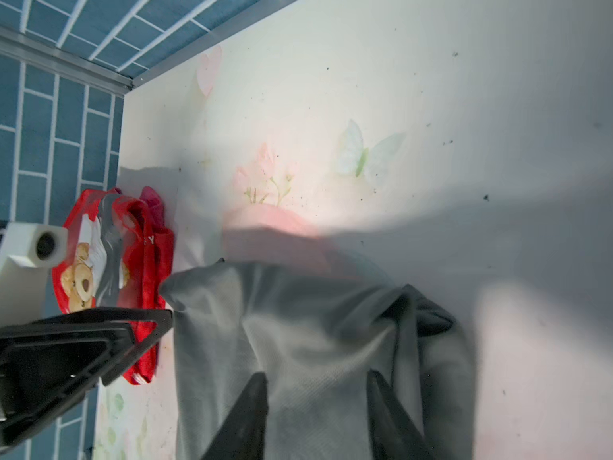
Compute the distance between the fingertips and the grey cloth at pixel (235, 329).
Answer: Roughly 0.125 meters
